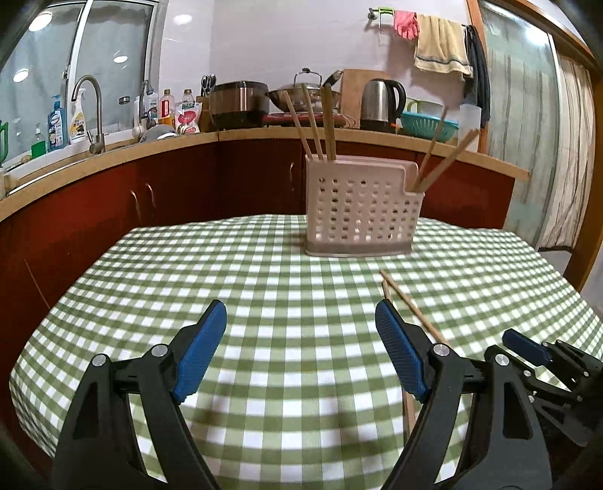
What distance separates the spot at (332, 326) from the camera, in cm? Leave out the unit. 23.7
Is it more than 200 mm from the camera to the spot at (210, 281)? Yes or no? Yes
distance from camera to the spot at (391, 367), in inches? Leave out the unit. 7.3
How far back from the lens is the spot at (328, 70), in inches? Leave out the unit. 40.7
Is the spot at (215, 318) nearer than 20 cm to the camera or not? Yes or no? Yes
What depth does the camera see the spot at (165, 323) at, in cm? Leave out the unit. 22.3
